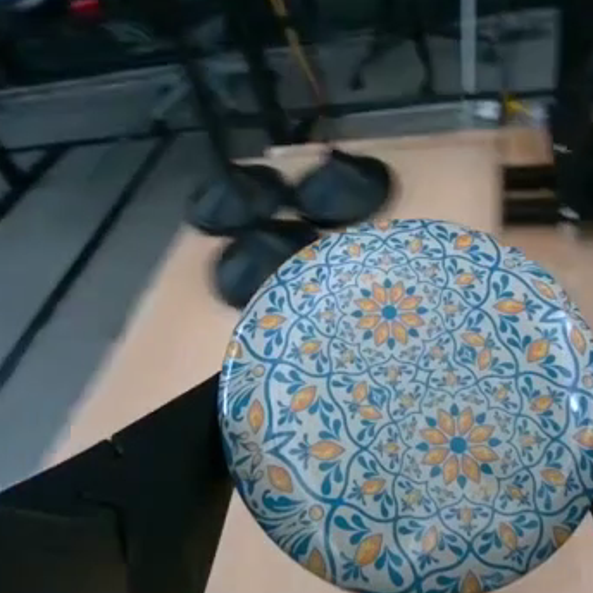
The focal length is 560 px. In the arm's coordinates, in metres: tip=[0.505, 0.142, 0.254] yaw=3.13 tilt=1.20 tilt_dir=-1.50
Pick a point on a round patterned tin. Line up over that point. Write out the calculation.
Round patterned tin: at (419, 399)
Going straight down, the gripper lands at: (403, 397)
Offset right in the image ≈ 0.004 m
Offset up in the image ≈ -0.017 m
Image right, in the arm's axes = (cos(yaw), sin(yaw)) = (cos(3.13), sin(3.13)) = (-1.000, 0.012)
Image up, in the arm's axes = (-sin(yaw), cos(yaw)) = (-0.012, -1.000)
Move = offset right × image right + offset up × image up = 0.004 × (-1.000, 0.012) + (-0.017) × (-0.012, -1.000) = (-0.004, 0.017) m
New position = tip + move = (0.505, 0.142) + (-0.004, 0.017) = (0.501, 0.159) m
Distance to move = √((-0.004)² + 0.017²) = 0.017 m
Lined up already (within 0.02 m)? 0.017 < 0.02, so yes
